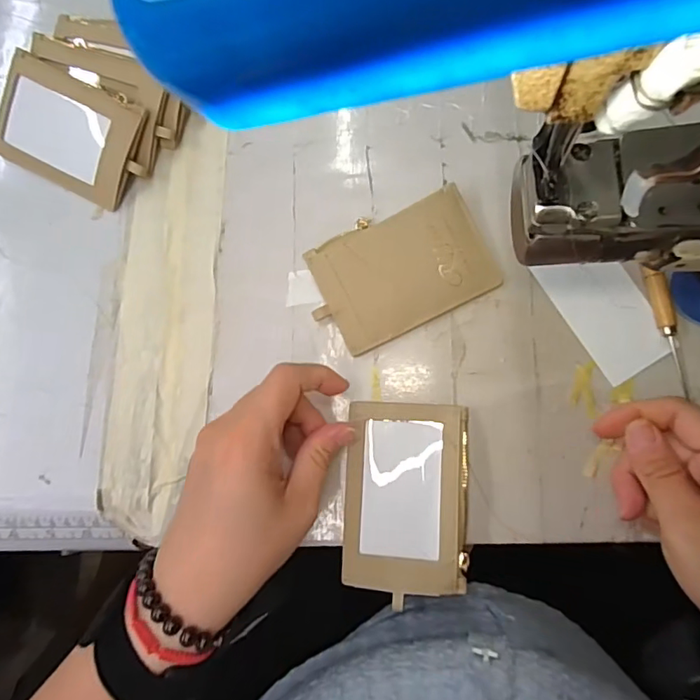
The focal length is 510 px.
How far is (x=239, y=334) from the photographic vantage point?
345 millimetres

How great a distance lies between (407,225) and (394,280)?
37mm

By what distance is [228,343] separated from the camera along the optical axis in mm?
345

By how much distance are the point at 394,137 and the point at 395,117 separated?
1.4 centimetres

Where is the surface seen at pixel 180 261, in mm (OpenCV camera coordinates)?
(-117, -62, 356)

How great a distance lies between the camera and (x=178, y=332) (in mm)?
351

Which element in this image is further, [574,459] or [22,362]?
[22,362]

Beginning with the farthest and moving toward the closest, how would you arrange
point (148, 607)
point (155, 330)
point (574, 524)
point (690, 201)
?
1. point (155, 330)
2. point (574, 524)
3. point (148, 607)
4. point (690, 201)

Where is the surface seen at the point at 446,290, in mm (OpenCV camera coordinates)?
(63, -39, 325)

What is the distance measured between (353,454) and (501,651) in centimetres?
15.2

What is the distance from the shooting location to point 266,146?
1.178 ft

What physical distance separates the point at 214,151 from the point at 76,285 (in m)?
0.135

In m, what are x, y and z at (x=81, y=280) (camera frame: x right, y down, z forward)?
(-0.187, -0.049, 0.363)

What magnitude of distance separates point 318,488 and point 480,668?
147 mm

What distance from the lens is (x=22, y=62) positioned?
36.2cm

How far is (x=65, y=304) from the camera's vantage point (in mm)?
361

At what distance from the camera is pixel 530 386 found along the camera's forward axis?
0.319m

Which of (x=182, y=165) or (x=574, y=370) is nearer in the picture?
(x=574, y=370)

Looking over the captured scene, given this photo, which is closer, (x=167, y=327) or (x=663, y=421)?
(x=663, y=421)

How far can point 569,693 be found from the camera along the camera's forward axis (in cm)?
29.7

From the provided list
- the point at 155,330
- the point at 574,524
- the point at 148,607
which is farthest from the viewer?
the point at 155,330

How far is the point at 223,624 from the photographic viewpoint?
0.249 metres

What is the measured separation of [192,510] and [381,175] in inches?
9.41
